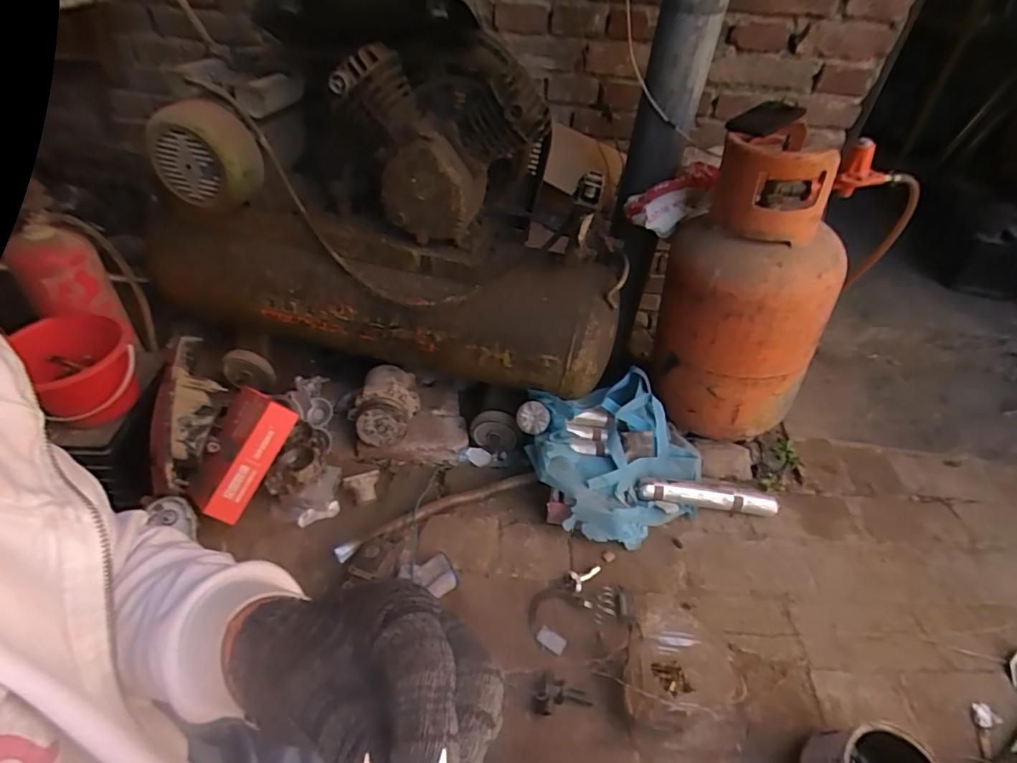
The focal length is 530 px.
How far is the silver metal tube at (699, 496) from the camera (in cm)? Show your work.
Edge pixels: (638, 485), (779, 505)
True size ≈ 28.6 cm
Size in pixels = √((779 - 638)² + (505 - 485)²) = 142 px
Depth = focal length × true size / size in pixels = 530 × 28.6 / 142 = 106.7 cm
